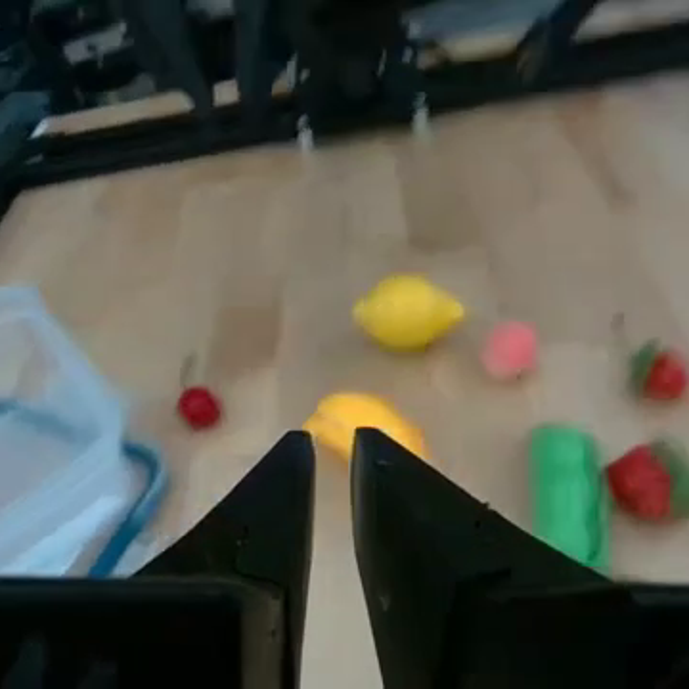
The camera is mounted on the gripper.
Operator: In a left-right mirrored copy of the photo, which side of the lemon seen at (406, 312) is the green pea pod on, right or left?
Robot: left
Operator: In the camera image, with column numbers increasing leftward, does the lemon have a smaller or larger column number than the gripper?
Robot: smaller
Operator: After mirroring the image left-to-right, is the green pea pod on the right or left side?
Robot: left
